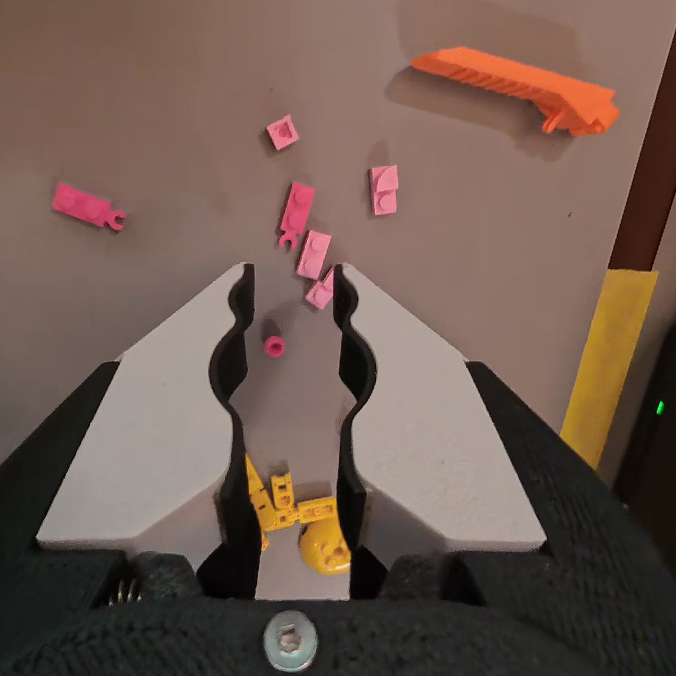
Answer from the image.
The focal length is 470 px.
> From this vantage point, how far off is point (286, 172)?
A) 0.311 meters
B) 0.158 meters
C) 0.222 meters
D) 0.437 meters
B)
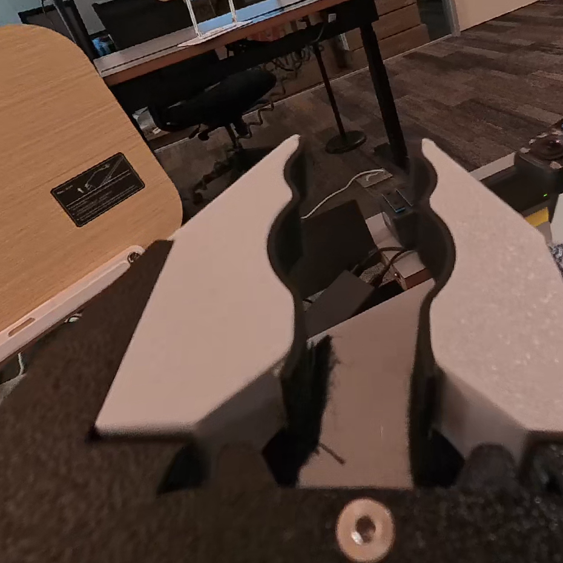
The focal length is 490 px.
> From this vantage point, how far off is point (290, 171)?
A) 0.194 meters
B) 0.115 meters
B)
